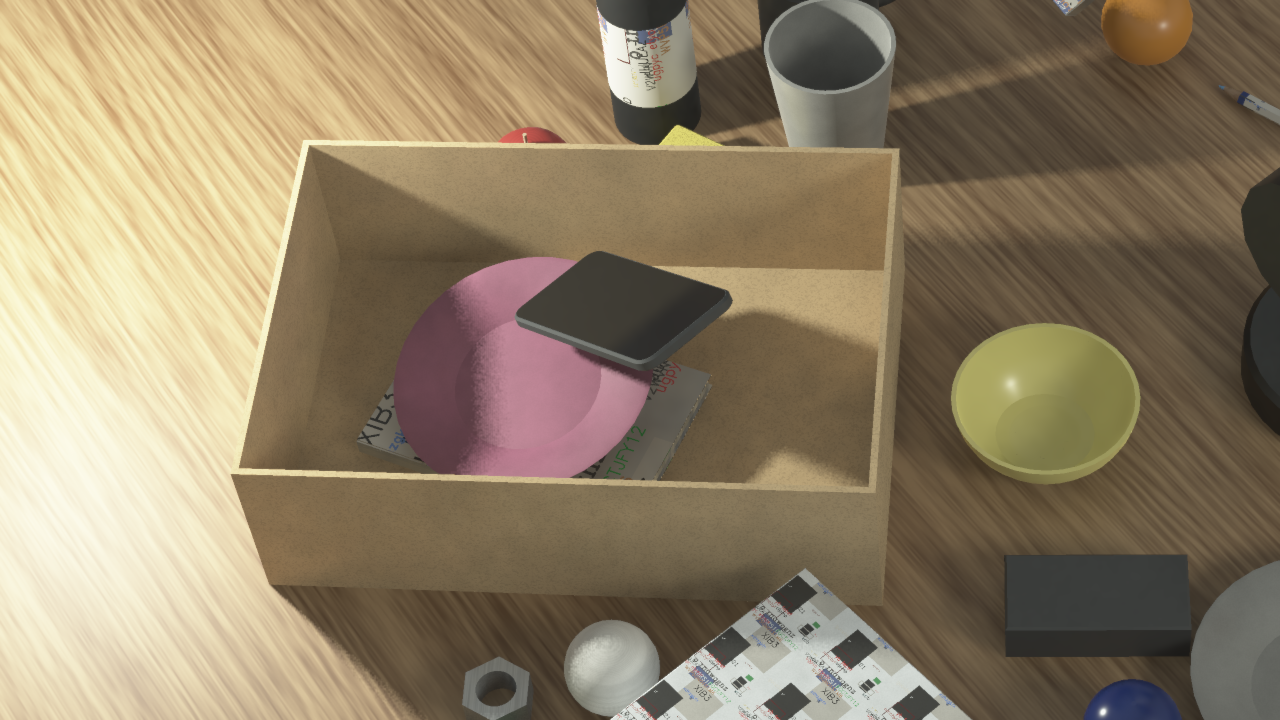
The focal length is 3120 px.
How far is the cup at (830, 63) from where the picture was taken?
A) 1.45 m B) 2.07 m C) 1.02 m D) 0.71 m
B) 2.07 m
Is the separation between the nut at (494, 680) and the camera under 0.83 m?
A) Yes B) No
B) No
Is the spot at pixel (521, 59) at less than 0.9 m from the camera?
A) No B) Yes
A) No
